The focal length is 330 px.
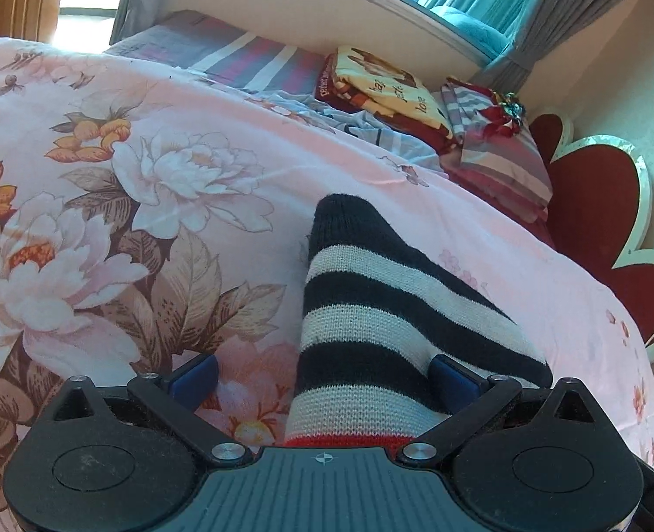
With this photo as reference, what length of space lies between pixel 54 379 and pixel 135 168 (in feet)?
0.448

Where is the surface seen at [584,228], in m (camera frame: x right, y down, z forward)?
(1.038, -0.166, 1.011)

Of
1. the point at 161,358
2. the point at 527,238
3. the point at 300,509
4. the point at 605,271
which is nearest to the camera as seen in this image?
the point at 300,509

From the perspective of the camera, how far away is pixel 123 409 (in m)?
0.078

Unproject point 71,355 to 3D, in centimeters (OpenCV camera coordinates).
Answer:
(-11.5, 3.9, 10.9)

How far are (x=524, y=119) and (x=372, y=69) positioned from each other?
27.08 inches

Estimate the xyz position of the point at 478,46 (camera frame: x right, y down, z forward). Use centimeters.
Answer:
(78.7, -116.2, 128.4)

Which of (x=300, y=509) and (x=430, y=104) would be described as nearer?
(x=300, y=509)

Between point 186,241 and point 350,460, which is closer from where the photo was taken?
point 350,460

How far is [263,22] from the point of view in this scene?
1.189 m

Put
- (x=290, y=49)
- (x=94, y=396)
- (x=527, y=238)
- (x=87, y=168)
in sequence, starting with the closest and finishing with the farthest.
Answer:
(x=94, y=396)
(x=87, y=168)
(x=527, y=238)
(x=290, y=49)

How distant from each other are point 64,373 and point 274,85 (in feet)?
3.285

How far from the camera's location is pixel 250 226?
0.629 feet

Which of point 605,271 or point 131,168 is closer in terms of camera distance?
point 131,168

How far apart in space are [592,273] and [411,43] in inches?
50.32

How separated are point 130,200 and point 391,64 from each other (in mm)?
1459

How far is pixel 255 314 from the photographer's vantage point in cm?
16.4

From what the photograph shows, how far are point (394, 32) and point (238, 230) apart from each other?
154.3cm

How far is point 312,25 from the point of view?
120.7 cm

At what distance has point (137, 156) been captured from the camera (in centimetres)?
18.2

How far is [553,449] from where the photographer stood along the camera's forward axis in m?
0.050

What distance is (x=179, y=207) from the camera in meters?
0.178

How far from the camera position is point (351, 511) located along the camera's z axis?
45 millimetres
